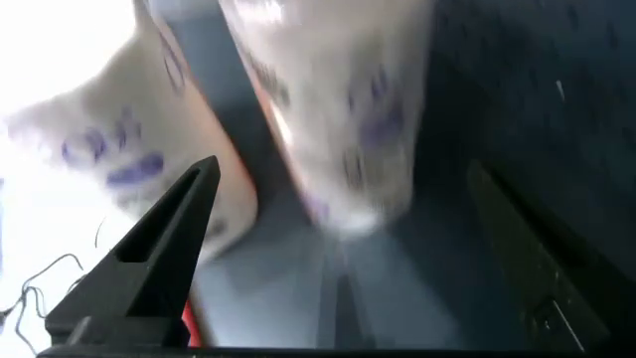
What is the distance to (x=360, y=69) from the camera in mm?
112

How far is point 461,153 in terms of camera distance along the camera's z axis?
242 mm

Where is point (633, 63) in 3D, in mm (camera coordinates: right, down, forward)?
(183, -67, 185)

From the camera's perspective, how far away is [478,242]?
0.20 metres

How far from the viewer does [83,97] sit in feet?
0.36

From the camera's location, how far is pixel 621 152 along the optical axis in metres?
0.21

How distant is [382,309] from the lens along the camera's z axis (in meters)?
0.19

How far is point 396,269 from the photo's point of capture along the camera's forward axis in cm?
19.9

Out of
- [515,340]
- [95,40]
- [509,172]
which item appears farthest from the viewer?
[509,172]

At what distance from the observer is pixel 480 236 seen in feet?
0.68

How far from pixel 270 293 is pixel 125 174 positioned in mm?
107

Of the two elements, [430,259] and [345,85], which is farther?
[430,259]

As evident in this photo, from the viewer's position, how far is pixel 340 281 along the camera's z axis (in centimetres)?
19.8

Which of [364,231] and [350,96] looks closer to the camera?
[350,96]

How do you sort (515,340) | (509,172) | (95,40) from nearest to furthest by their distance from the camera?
(95,40)
(515,340)
(509,172)

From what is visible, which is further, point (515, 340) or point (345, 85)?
point (515, 340)

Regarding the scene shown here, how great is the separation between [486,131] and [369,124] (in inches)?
6.31

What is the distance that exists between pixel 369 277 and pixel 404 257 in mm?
26

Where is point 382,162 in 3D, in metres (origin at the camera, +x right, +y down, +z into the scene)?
(0.033, -0.009, 0.161)

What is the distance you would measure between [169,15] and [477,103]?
0.41 metres

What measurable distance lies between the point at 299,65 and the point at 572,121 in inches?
8.57

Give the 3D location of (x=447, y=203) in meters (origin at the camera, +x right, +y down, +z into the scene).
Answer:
(0.090, 0.016, 0.221)

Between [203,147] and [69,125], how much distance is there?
2.39 inches
